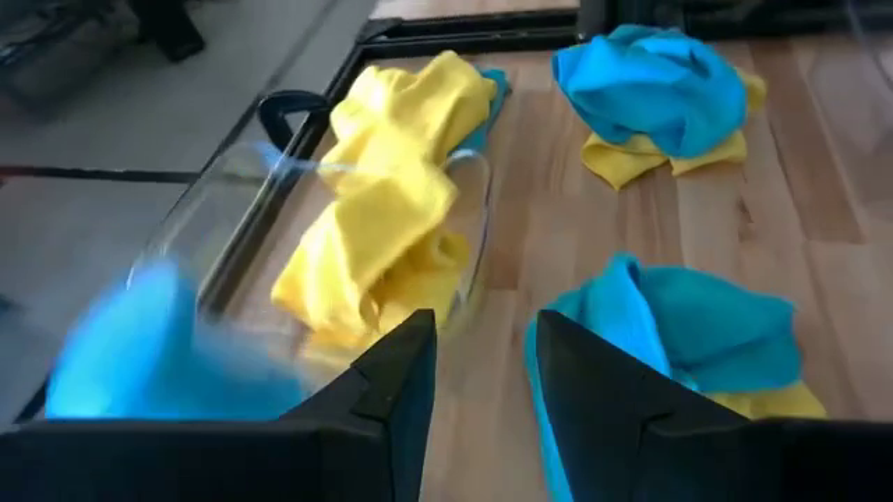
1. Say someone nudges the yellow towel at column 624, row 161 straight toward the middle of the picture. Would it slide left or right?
Left
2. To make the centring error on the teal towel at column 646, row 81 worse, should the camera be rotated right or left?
Left
